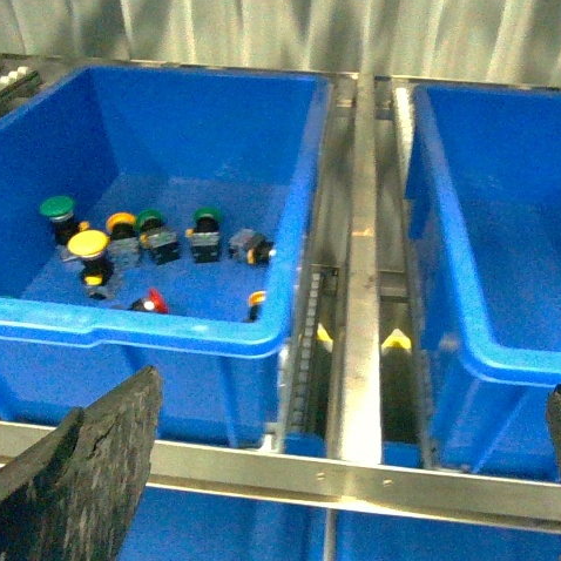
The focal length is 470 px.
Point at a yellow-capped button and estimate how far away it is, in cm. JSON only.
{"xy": [89, 244], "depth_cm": 51.7}
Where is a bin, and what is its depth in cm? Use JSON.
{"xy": [110, 320], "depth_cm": 29.7}
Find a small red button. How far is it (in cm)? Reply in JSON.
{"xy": [155, 299], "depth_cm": 51.2}
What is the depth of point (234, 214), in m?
0.67
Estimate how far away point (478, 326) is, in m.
0.31
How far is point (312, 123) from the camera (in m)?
0.55
